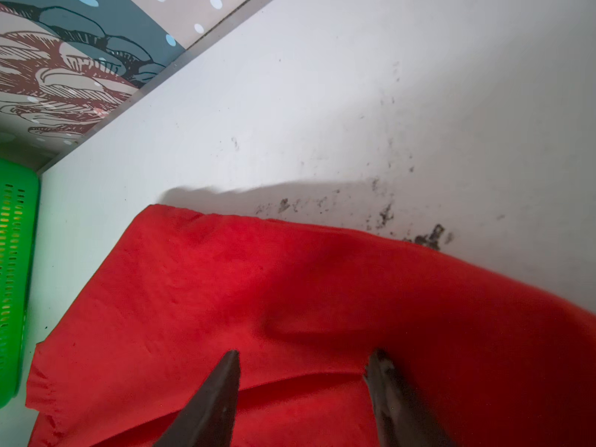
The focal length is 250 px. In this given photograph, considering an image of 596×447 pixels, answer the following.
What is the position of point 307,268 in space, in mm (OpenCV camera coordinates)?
(4, 18, 109)

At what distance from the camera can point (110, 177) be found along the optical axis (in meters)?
0.250

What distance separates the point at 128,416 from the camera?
17.2cm

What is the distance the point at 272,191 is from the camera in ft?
0.444

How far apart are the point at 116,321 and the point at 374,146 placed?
8.01 inches

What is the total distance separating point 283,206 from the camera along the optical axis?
130 mm

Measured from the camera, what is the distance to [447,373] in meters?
0.081

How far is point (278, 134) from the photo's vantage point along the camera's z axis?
13.6 centimetres

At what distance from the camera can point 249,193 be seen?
144 millimetres

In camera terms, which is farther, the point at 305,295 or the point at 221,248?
the point at 221,248

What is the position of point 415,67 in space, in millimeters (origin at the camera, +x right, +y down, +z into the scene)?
(48, -59, 99)

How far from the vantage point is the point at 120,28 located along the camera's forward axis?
21.6 cm

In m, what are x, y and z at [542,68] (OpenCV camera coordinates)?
(0.078, -0.046, 0.077)

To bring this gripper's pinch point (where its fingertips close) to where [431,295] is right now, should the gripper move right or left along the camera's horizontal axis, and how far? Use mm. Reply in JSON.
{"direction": "right", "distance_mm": 43}

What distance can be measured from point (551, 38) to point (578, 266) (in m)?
0.067

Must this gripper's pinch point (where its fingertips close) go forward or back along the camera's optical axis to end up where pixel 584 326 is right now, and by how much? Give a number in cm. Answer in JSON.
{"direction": "back", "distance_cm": 3.2}

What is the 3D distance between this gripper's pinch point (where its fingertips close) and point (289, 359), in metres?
0.018

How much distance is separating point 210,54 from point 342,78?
0.369 ft

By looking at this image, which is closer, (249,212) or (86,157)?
(249,212)

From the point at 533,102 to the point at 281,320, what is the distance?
0.120m

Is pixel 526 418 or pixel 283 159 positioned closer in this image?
pixel 526 418

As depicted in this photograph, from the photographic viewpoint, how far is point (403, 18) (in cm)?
10.3

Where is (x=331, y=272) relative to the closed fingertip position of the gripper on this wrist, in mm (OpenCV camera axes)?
(12, -30, 9)

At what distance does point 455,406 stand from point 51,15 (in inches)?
13.93

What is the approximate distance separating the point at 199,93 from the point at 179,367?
0.556 feet

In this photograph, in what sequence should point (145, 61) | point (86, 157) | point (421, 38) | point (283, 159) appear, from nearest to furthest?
point (421, 38)
point (283, 159)
point (145, 61)
point (86, 157)

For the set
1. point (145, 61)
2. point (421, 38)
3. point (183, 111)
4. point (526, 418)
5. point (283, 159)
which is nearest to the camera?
point (526, 418)
